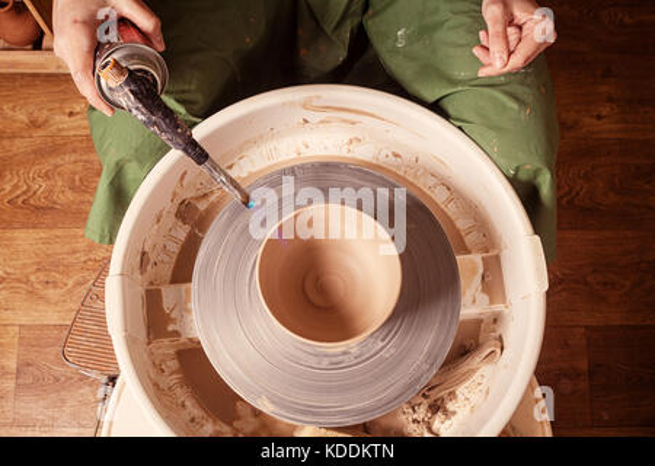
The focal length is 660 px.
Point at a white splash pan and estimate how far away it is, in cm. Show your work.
Pixel: (377, 146)
Endpoints: (128, 211), (539, 242)
Apparent size = sqrt((539 - 128)^2 + (242 - 211)^2) = 412 px
Real size: about 48.3 cm
Depth = focal length * real size / apparent size = 660 * 48.3 / 412 = 77.4 cm
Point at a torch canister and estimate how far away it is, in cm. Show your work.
Pixel: (130, 58)
Endpoints: (95, 56), (165, 63)
Apparent size = sqrt((165 - 95)^2 + (63 - 56)^2) = 70 px
Real size: about 6.7 cm
Depth = focal length * real size / apparent size = 660 * 6.7 / 70 = 63.2 cm
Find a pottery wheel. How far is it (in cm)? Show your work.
Pixel: (309, 363)
Endpoints: (192, 305), (454, 325)
Apparent size = sqrt((454 - 192)^2 + (325 - 305)^2) = 263 px
Real size: about 28.1 cm
Depth = focal length * real size / apparent size = 660 * 28.1 / 263 = 70.5 cm
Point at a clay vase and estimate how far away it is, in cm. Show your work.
Pixel: (329, 274)
Endpoints: (259, 251), (396, 297)
Apparent size = sqrt((396 - 259)^2 + (297 - 251)^2) = 145 px
Real size: about 15.6 cm
Depth = focal length * real size / apparent size = 660 * 15.6 / 145 = 71.0 cm
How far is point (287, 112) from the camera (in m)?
0.782
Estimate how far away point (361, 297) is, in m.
0.720
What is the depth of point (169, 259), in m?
0.802
